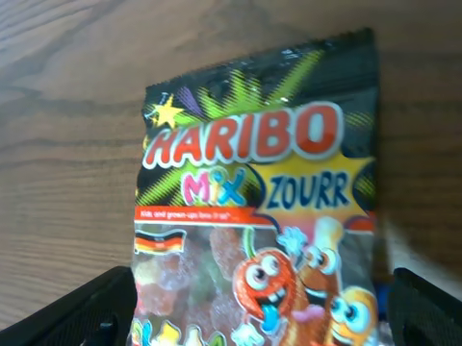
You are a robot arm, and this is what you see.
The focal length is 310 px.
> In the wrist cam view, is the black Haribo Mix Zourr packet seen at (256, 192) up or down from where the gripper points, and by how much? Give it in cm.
1.1 cm up
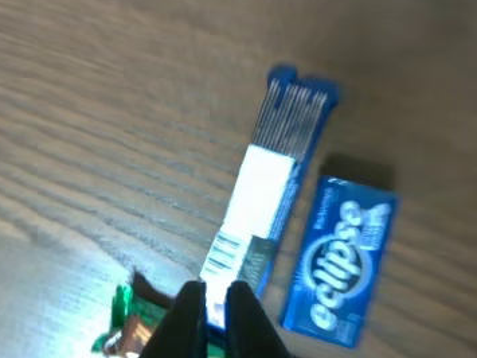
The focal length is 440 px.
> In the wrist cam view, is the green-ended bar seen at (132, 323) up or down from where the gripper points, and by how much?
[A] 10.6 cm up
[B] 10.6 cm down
[B] 10.6 cm down
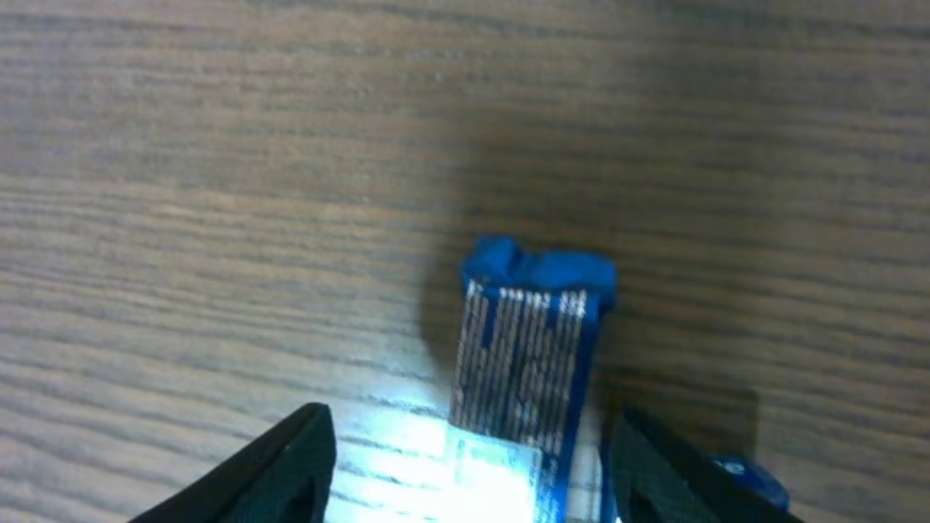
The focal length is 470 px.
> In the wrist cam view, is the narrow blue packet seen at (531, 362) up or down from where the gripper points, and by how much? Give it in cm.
0.2 cm up
